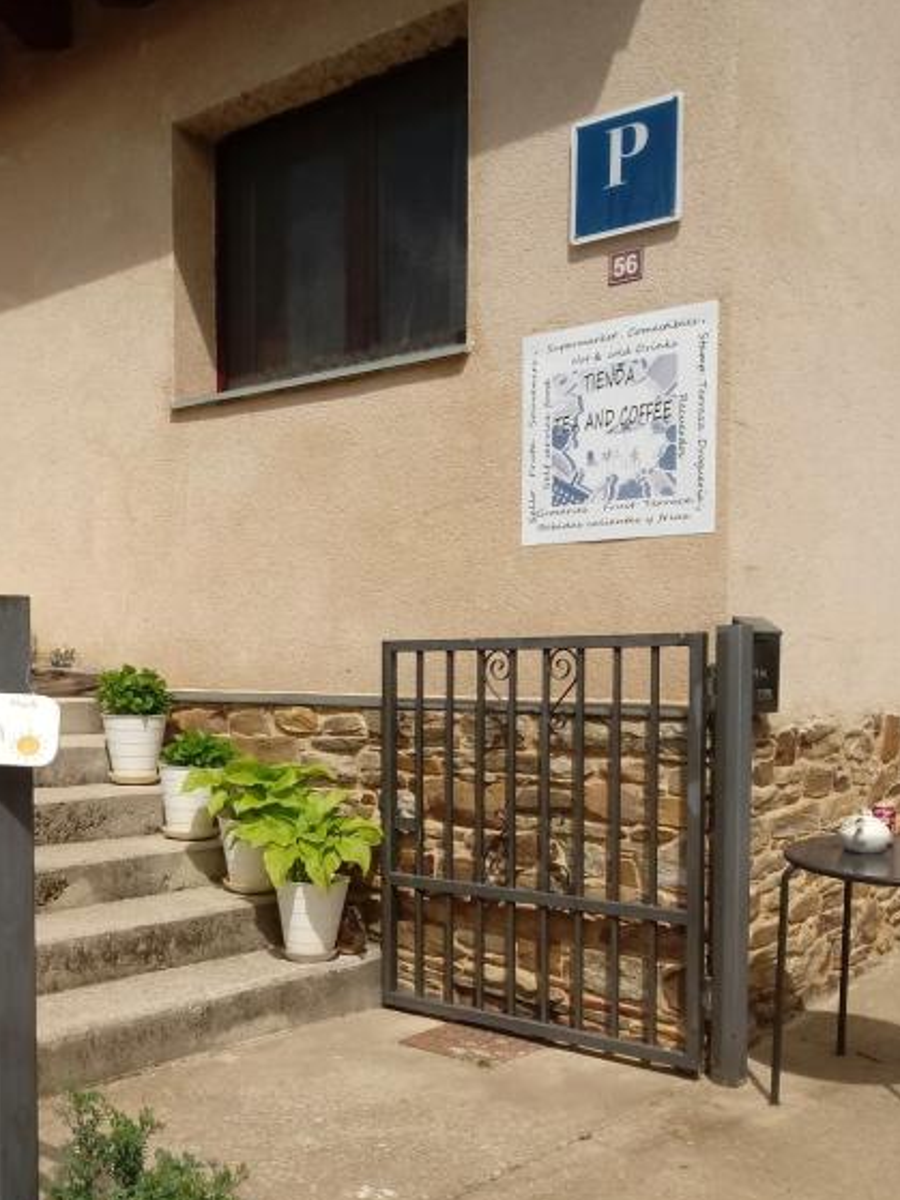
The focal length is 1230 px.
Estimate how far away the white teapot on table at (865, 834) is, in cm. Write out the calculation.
Opposite edges: (837, 833), (893, 833)
Real size ≈ 16.9 cm
Size in the image = 893 - 837 = 56 px
Distance from the camera = focal length · real size / size in the image = 1230 · 16.9 / 56 = 371.2 cm
